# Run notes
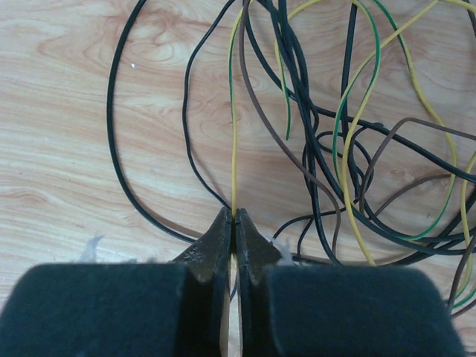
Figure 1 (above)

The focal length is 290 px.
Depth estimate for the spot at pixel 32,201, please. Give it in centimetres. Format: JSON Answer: {"result_cm": 16.2}
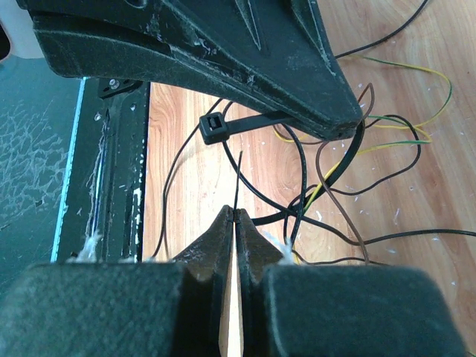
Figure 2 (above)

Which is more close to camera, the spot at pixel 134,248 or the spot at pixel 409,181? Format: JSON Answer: {"result": "spot at pixel 409,181"}
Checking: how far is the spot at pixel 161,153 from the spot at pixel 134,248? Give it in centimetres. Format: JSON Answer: {"result_cm": 10.8}
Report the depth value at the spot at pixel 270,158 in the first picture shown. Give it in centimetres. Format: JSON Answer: {"result_cm": 14.9}
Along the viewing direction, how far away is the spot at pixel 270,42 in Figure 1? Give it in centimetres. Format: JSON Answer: {"result_cm": 14.1}
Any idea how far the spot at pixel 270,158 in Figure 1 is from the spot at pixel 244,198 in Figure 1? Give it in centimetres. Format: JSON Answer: {"result_cm": 2.5}
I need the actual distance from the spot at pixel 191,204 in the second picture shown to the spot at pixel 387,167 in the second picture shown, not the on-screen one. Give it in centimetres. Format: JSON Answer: {"result_cm": 18.1}
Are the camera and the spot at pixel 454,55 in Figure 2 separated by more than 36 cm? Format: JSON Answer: {"result": false}
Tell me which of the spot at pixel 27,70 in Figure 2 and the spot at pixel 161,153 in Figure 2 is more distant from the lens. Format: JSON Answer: {"result": "spot at pixel 27,70 in Figure 2"}
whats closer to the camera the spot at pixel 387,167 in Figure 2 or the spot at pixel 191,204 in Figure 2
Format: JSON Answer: {"result": "spot at pixel 387,167 in Figure 2"}
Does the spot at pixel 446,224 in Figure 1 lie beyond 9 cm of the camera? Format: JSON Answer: {"result": true}
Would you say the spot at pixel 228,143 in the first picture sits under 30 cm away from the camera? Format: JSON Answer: {"result": true}
